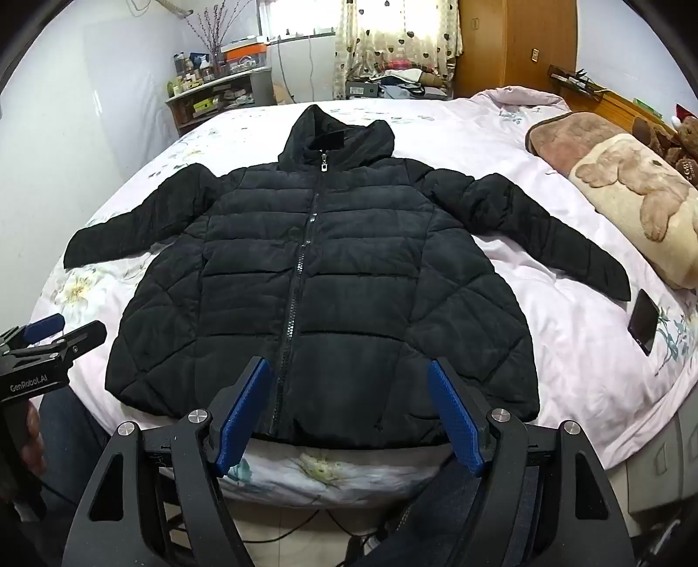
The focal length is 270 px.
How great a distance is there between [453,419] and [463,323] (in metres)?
0.18

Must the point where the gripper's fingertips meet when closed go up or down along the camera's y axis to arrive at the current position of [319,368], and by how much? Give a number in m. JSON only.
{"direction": "down", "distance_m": 0.030}

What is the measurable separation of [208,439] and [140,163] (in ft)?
6.15

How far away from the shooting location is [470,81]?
125.0 centimetres

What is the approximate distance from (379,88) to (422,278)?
5.785ft

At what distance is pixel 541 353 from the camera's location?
248 millimetres

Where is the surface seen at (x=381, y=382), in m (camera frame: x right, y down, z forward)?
(0.029, 0.076, 0.221)

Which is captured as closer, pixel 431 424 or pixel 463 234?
pixel 431 424

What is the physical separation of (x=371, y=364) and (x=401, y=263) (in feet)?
0.44

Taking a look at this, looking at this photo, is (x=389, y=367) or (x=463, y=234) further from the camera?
(x=463, y=234)

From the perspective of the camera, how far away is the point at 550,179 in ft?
1.66

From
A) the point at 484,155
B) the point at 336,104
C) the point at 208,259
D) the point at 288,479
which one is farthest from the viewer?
the point at 336,104

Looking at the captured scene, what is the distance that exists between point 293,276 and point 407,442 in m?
0.21

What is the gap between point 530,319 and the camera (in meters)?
0.28

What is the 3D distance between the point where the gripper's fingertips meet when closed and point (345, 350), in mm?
115

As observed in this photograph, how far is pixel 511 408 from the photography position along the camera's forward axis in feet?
0.57

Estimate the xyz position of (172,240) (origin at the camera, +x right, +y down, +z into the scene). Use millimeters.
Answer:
(-292, -89, 377)

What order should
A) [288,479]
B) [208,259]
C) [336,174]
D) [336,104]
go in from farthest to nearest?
[336,104]
[336,174]
[208,259]
[288,479]

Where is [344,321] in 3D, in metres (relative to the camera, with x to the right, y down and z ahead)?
(-0.002, 0.027, 0.264)

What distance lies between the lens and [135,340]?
0.23 metres

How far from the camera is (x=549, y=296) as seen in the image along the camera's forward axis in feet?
0.97

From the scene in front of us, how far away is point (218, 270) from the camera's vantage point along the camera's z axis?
30.8 cm

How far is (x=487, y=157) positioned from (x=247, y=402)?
76.5cm

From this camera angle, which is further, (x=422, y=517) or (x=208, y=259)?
(x=208, y=259)

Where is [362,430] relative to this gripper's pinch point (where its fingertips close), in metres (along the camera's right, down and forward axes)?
(0.011, 0.075, 0.070)

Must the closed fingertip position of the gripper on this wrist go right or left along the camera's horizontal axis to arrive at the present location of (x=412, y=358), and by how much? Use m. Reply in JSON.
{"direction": "right", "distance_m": 0.058}

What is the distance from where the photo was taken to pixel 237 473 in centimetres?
22.2
